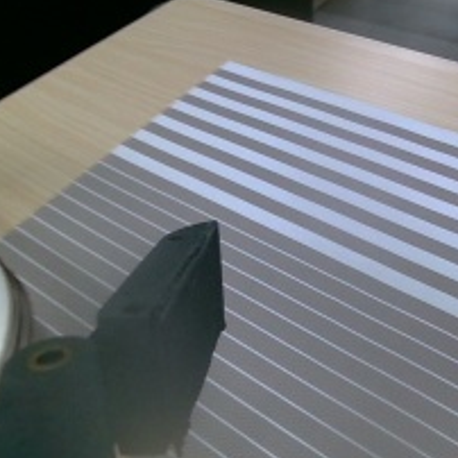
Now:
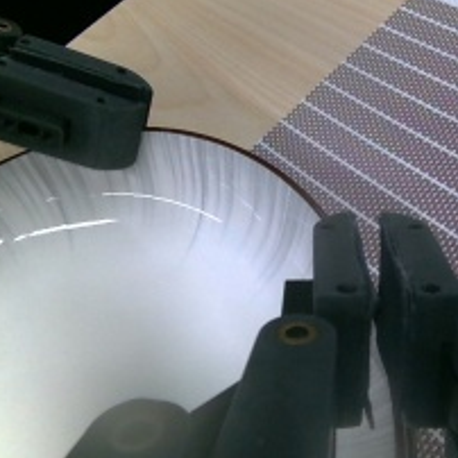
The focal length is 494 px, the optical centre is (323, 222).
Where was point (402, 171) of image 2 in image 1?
[79, 250]
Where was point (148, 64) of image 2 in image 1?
out of view
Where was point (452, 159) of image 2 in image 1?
[106, 243]
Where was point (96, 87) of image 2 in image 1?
moved
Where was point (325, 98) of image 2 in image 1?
[45, 213]
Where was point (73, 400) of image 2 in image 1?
out of view
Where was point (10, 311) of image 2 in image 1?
out of view
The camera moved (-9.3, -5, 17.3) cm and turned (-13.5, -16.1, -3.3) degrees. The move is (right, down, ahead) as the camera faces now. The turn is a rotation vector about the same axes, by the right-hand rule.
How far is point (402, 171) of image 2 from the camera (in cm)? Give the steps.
Same point in image 1: (79, 250)
Lens distortion: small
Without the rotation = (79, 250) rotated by (13.5, 16.1, 3.3) degrees = (234, 125)
Parallax in x = 234 - 402 = -168 px
Pixels from centre = 234 - 323 = -89 px
Depth = (focal length * move right - pixels from centre * move ahead) / parallax = (494 * (-9.3) - (-89) * 17.3) / (-168) = (-4594.2 - (-1539.7)) / (-168) = -3054.5 / (-168) = 18.2 cm
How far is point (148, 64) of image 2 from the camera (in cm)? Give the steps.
Same point in image 1: out of view, so can't triangulate
Depth by eye ≈ 25.2 cm
